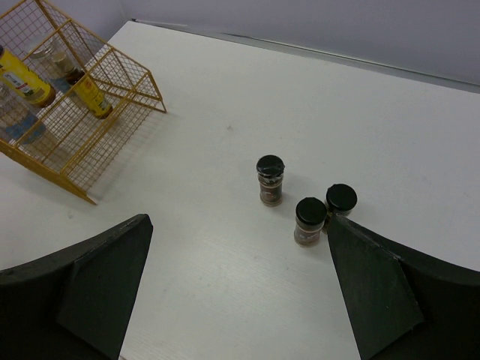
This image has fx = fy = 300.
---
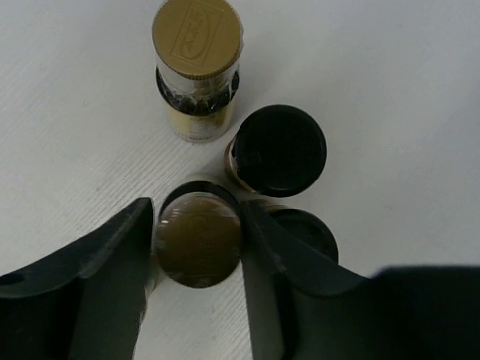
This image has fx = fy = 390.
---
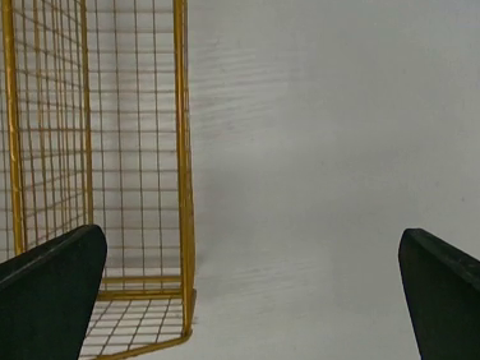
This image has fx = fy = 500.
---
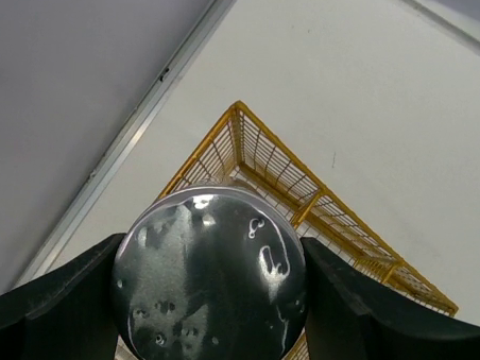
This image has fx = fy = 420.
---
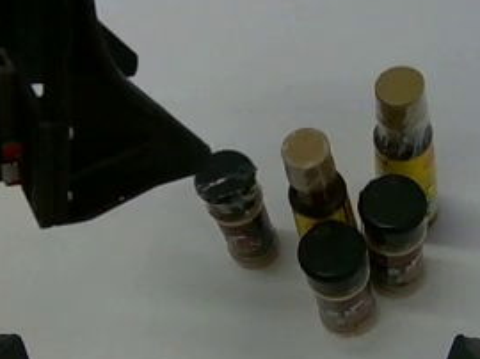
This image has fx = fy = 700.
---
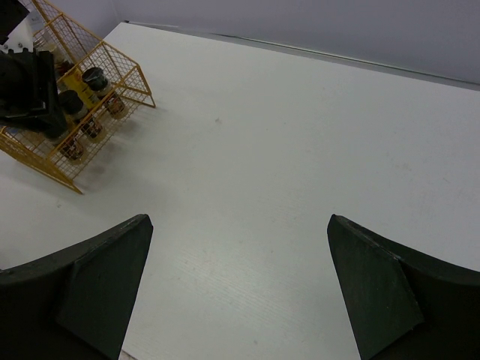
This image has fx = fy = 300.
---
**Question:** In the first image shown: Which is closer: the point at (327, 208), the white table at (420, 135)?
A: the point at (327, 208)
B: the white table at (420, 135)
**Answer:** A

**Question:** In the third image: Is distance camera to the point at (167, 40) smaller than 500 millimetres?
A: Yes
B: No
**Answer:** A

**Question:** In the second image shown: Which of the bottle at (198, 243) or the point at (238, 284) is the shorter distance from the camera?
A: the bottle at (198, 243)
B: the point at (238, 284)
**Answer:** A

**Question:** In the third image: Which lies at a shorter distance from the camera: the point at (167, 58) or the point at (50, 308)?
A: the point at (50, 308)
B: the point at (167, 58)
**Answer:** A

